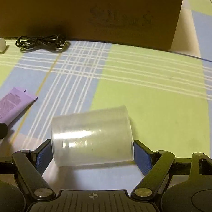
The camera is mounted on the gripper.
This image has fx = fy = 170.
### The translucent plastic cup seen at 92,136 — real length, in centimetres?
Somewhere around 6.4 centimetres.

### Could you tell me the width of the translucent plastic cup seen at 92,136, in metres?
About 0.045 metres.

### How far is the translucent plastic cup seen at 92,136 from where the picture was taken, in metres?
The camera is 0.130 metres from the translucent plastic cup seen at 92,136.

